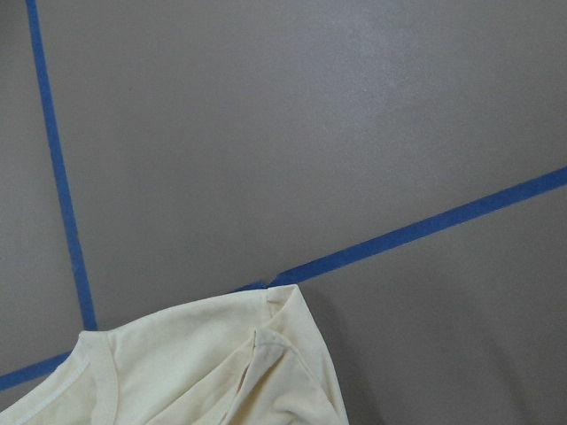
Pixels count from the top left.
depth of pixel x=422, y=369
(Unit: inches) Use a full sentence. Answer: The camera is separated from pixel x=422, y=369 by 9.4 in.
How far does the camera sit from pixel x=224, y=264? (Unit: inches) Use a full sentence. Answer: The z-distance from the camera to pixel x=224, y=264 is 11.0 in.
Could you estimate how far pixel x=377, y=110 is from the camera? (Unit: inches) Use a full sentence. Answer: Seen from the camera, pixel x=377, y=110 lies at a depth of 11.1 in.
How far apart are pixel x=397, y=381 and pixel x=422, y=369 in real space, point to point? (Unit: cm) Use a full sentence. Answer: The segment joining pixel x=397, y=381 and pixel x=422, y=369 has a length of 1.6 cm.
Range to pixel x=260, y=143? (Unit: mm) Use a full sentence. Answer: The estimated depth of pixel x=260, y=143 from the camera is 295 mm.
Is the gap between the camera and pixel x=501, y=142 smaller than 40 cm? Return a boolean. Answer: True
